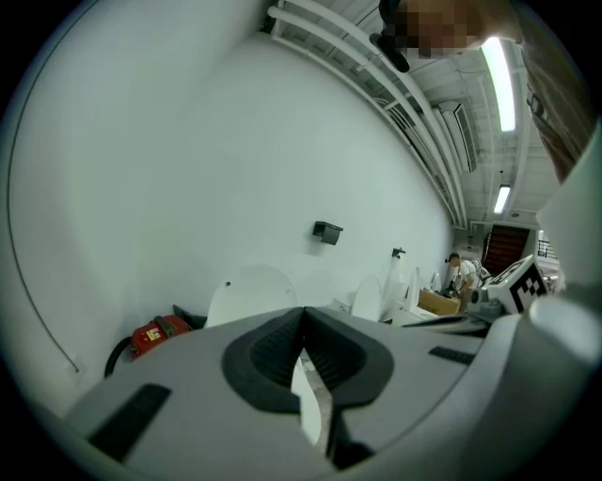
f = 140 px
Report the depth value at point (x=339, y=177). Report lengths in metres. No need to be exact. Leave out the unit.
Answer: 1.03
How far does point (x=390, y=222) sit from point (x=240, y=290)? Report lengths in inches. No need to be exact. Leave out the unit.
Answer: 61
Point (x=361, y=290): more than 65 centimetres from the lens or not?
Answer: yes
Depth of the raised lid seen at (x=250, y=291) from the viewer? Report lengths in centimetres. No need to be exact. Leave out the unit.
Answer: 53
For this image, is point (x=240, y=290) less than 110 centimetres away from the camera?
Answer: yes
